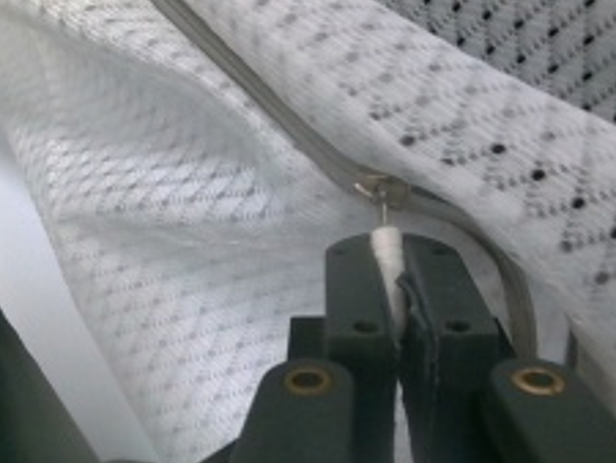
Operator: Is the point at (297, 234) further away from the camera than the metal slider at pixel (376, 190)?
Robot: Yes.
Operator: please estimate depth for the point at (362, 239)
Robot: 0.113 m from the camera.
Operator: So how far is the point at (239, 291) from the metal slider at pixel (376, 190)?
Robot: Around 0.052 m.
Operator: Which of the point at (165, 61) and the point at (91, 313) is at the greater distance from the camera?
Robot: The point at (91, 313), I'd say.
